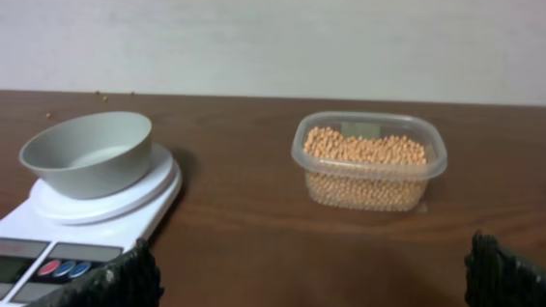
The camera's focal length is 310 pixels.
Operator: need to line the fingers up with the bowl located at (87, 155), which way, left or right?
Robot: To center on the bowl located at (87, 155), the arm must translate left.
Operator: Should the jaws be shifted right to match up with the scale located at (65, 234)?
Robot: No.
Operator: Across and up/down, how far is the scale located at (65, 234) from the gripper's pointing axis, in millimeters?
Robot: Aligning the claw with the scale located at (65, 234) in gripper coordinates takes 230 millimeters left and 116 millimeters down.
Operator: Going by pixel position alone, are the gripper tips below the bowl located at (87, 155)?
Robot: Yes.
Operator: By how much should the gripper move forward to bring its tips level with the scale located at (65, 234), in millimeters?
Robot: Only counting the approach direction, the scale located at (65, 234) is forward of the fingertip plane by 165 millimeters.
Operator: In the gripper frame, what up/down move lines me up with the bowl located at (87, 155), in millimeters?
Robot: The up/down move of the end effector in its own frame that lines it up with the bowl located at (87, 155) is 77 millimeters down.
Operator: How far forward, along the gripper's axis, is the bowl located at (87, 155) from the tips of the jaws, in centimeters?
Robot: The forward distance from the fingertips along the gripper's axis to the bowl located at (87, 155) is 26.0 centimeters.
